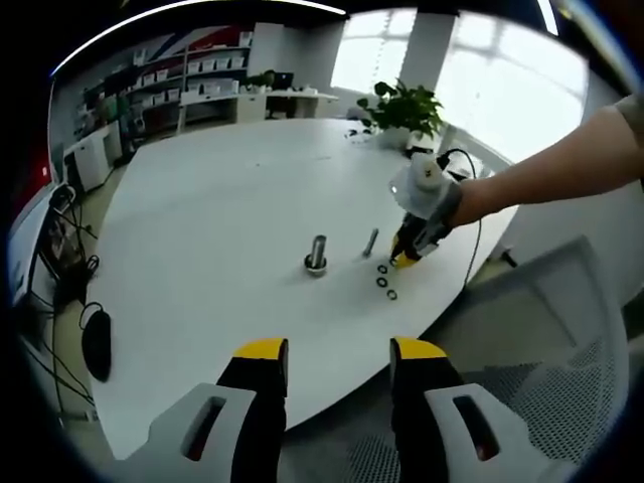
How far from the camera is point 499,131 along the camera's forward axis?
1.608m

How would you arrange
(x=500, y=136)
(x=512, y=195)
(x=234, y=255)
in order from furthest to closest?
(x=500, y=136) → (x=234, y=255) → (x=512, y=195)

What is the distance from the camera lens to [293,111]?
3.184 m

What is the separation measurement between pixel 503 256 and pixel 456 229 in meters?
1.868

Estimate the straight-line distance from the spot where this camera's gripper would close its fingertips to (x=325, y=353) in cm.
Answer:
14.6

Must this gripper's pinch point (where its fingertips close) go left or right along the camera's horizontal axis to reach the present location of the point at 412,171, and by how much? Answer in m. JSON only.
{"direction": "right", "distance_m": 0.088}

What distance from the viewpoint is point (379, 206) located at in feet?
1.670

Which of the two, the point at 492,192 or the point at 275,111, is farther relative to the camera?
the point at 275,111

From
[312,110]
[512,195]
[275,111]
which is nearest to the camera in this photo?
[512,195]

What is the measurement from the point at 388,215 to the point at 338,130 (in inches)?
29.59

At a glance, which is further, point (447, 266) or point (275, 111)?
point (275, 111)

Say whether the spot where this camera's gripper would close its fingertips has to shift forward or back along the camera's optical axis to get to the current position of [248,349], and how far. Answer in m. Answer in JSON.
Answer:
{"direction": "back", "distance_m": 0.037}

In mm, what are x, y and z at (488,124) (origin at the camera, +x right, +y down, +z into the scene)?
(1742, -1387, 1665)

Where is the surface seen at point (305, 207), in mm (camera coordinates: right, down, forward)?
(-64, -81, 448)

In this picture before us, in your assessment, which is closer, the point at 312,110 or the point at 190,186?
the point at 190,186

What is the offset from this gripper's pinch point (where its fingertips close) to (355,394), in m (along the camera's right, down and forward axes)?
(0.027, 0.134, 0.093)

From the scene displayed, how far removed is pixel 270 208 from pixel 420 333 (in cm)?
36.3

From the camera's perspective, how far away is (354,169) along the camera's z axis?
64.8 cm

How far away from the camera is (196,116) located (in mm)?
3335

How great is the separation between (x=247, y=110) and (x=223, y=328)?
9.578 feet

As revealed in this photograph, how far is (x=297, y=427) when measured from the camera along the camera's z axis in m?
0.174

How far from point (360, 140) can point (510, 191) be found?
0.849 metres

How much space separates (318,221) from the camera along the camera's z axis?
0.422 metres

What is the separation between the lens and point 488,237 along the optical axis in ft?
1.747

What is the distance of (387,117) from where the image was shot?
2.685 feet

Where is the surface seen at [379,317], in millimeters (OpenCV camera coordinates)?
(64, 104, 294)

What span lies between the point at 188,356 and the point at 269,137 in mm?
820
